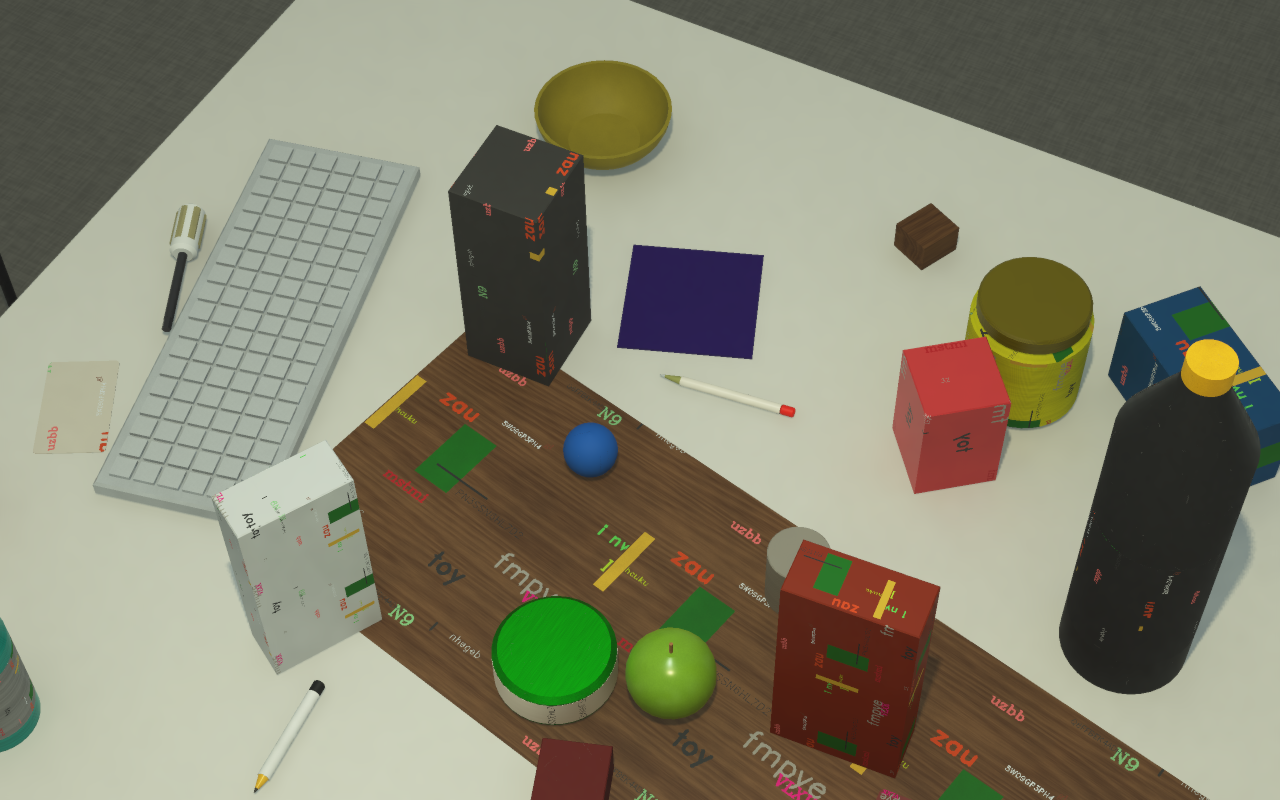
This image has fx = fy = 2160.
For this image, is the bottle at pixel (1160, 524) less than 90 centimetres away from the camera?
(a) No
(b) Yes
Answer:
(a)
How much farther away does the bowl at pixel (604, 112) sit than the spot at pixel (997, 461)?
(a) 57 centimetres
(b) 24 centimetres
(c) 37 centimetres
Answer:
(b)
Estimate how far from the lens the jar at pixel (1035, 335) is.
(a) 78 centimetres
(b) 152 centimetres
(c) 213 centimetres
(d) 109 centimetres
Answer:
(b)
I want to know how far the box at pixel (522, 253) is from the camera.
(a) 49 centimetres
(b) 86 centimetres
(c) 267 centimetres
(d) 152 centimetres
Answer:
(d)
i need the depth for the spot at pixel (627, 141)
(a) 363 centimetres
(b) 178 centimetres
Answer:
(b)
